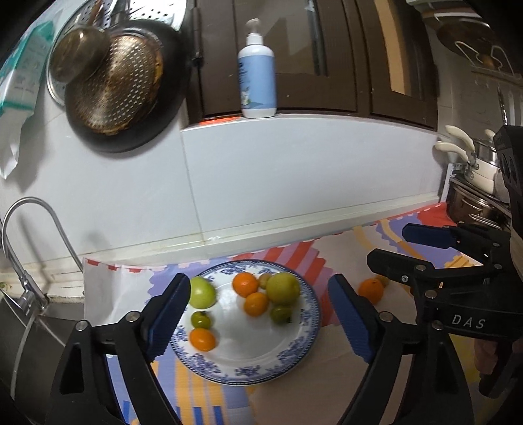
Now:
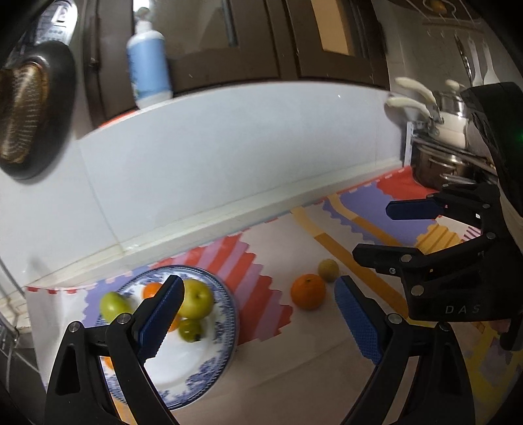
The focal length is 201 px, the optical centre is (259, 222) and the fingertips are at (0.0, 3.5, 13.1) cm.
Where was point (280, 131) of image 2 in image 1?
[355, 161]
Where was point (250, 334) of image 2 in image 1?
[327, 320]
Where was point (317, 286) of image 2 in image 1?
[379, 288]
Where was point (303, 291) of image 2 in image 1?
[370, 291]
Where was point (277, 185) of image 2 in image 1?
[345, 206]
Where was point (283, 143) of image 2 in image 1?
[356, 171]
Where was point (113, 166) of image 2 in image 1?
[215, 163]
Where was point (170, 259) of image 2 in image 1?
[250, 253]
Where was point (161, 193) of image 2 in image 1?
[255, 195]
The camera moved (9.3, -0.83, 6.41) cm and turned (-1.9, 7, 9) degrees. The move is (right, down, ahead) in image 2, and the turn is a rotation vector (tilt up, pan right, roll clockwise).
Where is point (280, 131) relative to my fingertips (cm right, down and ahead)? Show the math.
In image 1: (355, 161)
Lens distortion: too large to triangulate
Depth by eye ≈ 30.7 cm
Right of the camera ≈ 3.5 cm
Down from the camera ≈ -14.9 cm
Offset = (right, down, depth) - fingertips = (3.5, -14.9, 30.7) - (0.0, 3.5, 13.1) = (3.5, -18.4, 17.6) cm
Would the fingertips close on that exact spot? no
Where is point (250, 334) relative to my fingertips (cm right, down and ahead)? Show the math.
In image 1: (327, 320)
Lens distortion: too large to triangulate
Depth by eye ≈ 19.6 cm
Right of the camera ≈ -0.9 cm
Down from the camera ≈ 12.3 cm
Offset = (right, down, depth) - fingertips = (-0.9, 12.3, 19.6) - (0.0, 3.5, 13.1) = (-0.9, 8.8, 6.5) cm
Would the fingertips close on that exact spot? no
